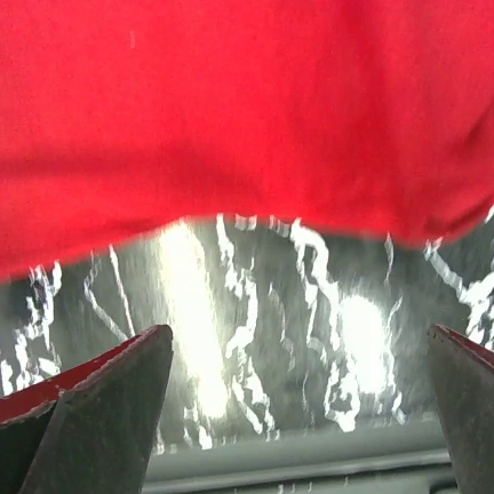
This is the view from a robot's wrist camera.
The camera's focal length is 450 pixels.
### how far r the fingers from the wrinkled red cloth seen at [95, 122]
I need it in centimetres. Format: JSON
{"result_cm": 21.0}

